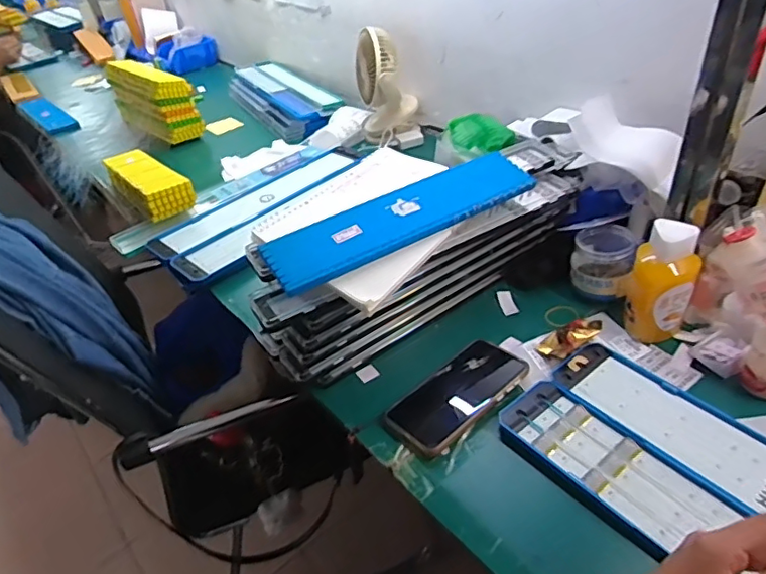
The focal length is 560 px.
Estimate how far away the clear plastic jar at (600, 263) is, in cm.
74.3
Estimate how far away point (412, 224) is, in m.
0.657
